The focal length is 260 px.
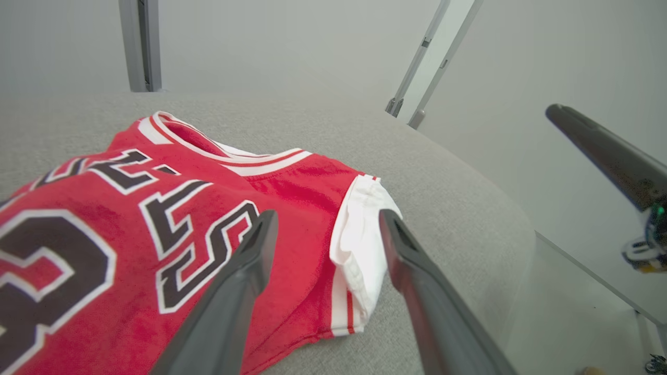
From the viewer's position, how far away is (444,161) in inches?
18.60

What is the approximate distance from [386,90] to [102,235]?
1.224 meters

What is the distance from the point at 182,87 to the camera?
24.16 inches

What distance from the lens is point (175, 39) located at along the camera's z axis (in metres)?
0.540

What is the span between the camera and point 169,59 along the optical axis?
55.8cm

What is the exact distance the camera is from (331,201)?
0.727 feet

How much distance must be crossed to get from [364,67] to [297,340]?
1025 millimetres

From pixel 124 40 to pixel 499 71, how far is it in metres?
1.157

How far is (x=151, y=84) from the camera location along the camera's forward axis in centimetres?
56.6

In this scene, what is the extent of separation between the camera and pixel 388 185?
32.1 centimetres

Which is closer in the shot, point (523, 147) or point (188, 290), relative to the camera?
point (188, 290)

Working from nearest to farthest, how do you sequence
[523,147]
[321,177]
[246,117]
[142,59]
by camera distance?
[321,177], [246,117], [142,59], [523,147]

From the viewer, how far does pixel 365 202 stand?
9.06 inches

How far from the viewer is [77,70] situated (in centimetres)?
45.3

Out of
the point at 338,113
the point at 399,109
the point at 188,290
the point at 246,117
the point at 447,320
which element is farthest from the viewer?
the point at 399,109

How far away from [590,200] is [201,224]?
1.251 metres

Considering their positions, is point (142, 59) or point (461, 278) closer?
point (461, 278)

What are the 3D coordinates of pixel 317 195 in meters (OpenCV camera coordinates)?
(-0.014, -0.004, 0.224)

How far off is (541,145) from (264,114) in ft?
3.460

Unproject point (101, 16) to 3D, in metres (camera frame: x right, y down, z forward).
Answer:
(-0.423, -0.336, 0.430)

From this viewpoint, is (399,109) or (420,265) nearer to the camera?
(420,265)

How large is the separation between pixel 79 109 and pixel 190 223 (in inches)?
8.62

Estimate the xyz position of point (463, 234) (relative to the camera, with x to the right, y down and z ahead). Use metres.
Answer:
(0.161, 0.042, 0.311)
